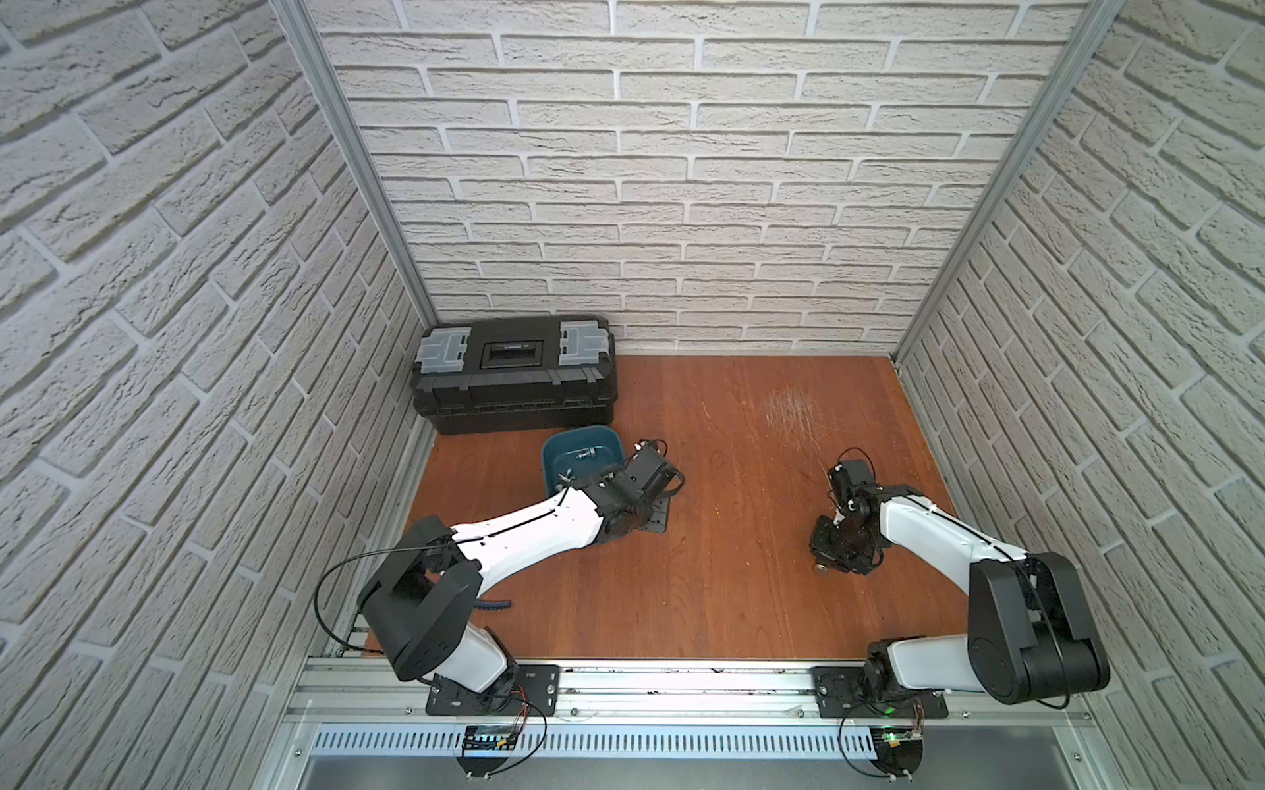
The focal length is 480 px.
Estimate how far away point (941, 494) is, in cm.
98.9
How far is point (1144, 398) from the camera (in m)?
0.645
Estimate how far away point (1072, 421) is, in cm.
75.7
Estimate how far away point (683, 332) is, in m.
1.222
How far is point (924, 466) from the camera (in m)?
1.025
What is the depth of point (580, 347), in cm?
99.3
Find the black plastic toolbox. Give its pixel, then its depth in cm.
(507, 373), 95.3 cm
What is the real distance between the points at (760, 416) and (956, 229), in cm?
56.1
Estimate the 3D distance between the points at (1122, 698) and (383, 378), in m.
1.351
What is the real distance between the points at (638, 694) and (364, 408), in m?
0.720
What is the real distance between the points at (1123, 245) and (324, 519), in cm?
130.0
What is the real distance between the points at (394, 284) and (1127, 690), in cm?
144.4
